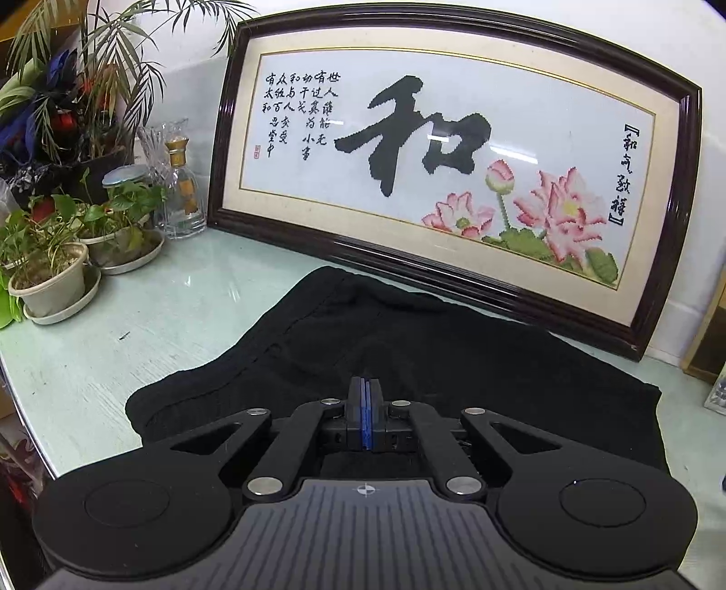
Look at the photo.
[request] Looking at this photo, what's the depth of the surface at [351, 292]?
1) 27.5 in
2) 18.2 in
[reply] 2
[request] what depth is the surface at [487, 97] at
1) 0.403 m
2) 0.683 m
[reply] 1
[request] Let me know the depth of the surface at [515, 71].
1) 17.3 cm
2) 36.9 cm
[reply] 2
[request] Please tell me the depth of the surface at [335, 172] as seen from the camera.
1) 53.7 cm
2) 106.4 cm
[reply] 1
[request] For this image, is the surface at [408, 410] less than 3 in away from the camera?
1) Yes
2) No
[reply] 2
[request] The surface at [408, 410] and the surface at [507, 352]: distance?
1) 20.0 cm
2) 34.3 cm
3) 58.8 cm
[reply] 2
